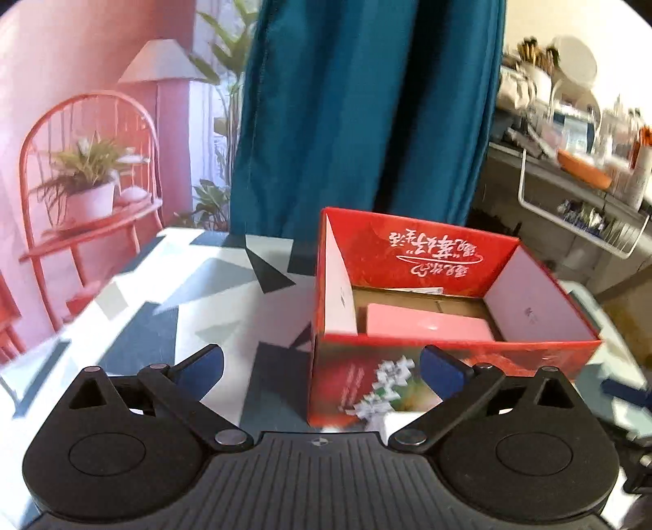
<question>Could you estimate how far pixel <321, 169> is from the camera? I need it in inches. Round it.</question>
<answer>19 inches</answer>
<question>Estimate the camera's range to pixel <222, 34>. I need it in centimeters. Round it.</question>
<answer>66 centimeters</answer>
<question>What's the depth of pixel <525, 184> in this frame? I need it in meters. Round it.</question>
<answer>0.57 meters</answer>
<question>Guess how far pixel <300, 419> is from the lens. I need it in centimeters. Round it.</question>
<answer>27 centimeters</answer>
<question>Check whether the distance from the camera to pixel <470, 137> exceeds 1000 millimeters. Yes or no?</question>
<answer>No</answer>
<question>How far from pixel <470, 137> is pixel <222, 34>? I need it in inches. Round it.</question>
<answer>30 inches</answer>
